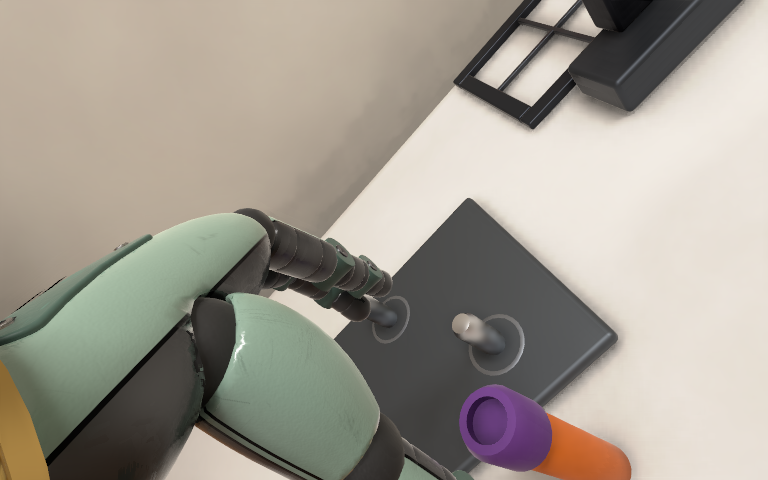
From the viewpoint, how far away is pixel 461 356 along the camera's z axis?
0.294 meters

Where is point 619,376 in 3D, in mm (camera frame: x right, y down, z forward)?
(122, 71, 235)

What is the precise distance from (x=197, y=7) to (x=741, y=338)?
498 mm

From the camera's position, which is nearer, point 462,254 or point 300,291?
point 300,291

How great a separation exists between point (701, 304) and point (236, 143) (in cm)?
46.7

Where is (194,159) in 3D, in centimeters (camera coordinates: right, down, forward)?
(-21.6, -9.2, 51.9)

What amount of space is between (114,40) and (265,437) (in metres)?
0.485

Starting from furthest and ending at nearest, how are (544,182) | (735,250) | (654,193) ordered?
(544,182), (654,193), (735,250)

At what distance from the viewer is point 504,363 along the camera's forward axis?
0.271 meters

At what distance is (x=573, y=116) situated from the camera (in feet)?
1.099

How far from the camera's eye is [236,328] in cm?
7.5

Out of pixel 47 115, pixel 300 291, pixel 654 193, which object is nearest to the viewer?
pixel 300 291

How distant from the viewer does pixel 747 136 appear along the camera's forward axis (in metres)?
0.246

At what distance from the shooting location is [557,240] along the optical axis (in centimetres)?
29.6

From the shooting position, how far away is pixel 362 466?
84 millimetres

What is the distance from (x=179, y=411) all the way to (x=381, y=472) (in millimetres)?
41

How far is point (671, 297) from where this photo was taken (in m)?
0.235

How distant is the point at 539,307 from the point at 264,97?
0.384m

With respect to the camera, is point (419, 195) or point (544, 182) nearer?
point (544, 182)

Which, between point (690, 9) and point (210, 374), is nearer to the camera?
point (210, 374)

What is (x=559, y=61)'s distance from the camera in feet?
1.219

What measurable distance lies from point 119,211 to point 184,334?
0.531 m

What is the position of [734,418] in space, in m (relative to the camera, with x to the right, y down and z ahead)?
(0.152, 0.077, 0.197)
